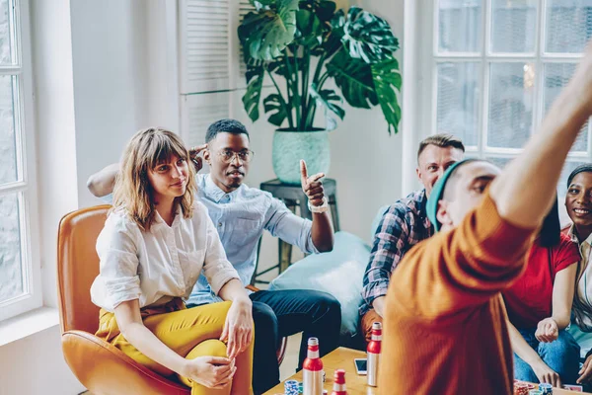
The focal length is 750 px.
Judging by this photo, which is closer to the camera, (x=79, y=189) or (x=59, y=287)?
(x=59, y=287)

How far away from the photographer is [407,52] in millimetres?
3715

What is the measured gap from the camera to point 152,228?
2.33 metres

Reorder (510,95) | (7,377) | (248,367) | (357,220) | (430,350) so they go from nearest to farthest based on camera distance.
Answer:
1. (430,350)
2. (248,367)
3. (7,377)
4. (510,95)
5. (357,220)

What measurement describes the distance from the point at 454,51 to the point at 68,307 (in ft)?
7.22

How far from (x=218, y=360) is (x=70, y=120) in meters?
1.34

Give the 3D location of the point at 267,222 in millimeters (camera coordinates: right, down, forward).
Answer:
(-112, 100, 3000)

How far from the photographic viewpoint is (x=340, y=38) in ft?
11.9

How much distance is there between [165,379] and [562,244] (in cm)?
148

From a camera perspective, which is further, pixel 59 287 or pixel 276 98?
pixel 276 98

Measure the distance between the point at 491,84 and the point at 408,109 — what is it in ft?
1.35

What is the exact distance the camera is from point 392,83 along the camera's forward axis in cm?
361

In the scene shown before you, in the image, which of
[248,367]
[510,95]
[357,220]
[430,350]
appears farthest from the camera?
[357,220]

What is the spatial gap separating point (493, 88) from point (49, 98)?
6.62 ft

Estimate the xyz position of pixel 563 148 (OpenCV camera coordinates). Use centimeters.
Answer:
(32, -6, 90)

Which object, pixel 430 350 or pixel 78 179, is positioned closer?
pixel 430 350

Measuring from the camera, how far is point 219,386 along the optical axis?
2.12 metres

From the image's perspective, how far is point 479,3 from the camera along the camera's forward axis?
3.56 m

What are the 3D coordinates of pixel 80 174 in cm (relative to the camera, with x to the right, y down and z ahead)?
(-87, -9, 303)

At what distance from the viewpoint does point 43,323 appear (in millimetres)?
2994

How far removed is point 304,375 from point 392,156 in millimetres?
2087

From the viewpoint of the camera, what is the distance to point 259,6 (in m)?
3.61

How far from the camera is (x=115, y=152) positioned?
10.5 ft
